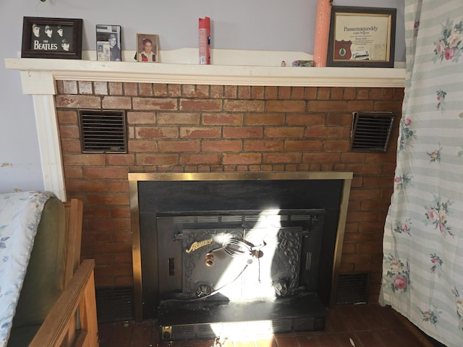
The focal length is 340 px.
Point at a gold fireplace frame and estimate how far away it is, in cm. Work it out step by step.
Position in the image: (230, 178)
Endpoints: (132, 223), (347, 199)
Size in pixels = sqrt((347 - 132)^2 + (223 - 199)^2) = 216 px
Real size ≈ 111.2 cm
Depth = focal length * real size / size in pixels = 340 * 111.2 / 216 = 175.0 cm
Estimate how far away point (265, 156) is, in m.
1.75
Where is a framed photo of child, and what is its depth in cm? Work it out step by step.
Position in the image: (147, 48)
Endpoints: (146, 34), (148, 62)
Size in pixels = sqrt((148 - 146)^2 + (62 - 34)^2) = 28 px
Real size ≈ 12.9 cm
Depth = focal length * real size / size in pixels = 340 * 12.9 / 28 = 156.6 cm
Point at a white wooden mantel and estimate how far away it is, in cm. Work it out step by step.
Position in the image: (167, 72)
Endpoints: (34, 101), (404, 69)
Size in pixels = sqrt((404 - 34)^2 + (101 - 69)^2) = 371 px
Real size ≈ 169.9 cm
Depth = focal length * real size / size in pixels = 340 * 169.9 / 371 = 155.7 cm
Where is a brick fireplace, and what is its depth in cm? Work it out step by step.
Position in the image: (226, 150)
Endpoints: (64, 152), (393, 155)
Size in pixels = sqrt((393 - 64)^2 + (155 - 152)^2) = 329 px
Real size ≈ 165.0 cm
Depth = focal length * real size / size in pixels = 340 * 165.0 / 329 = 170.5 cm
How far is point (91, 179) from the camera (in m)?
1.69
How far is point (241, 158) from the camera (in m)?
1.74
